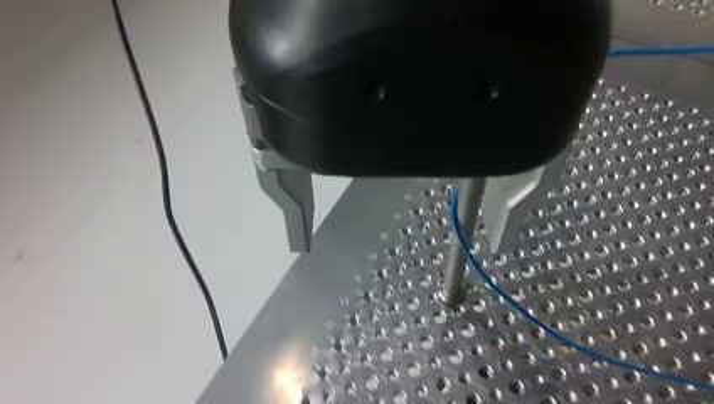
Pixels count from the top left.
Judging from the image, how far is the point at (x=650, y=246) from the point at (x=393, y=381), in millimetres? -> ~208 millimetres.
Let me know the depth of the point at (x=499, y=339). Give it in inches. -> ~13.2 inches.
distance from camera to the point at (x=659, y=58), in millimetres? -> ~474 millimetres.
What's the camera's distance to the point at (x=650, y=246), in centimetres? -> ~36.7 centimetres.
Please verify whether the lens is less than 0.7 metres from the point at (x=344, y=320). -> Yes.
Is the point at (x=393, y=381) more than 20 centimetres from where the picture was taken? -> Yes.
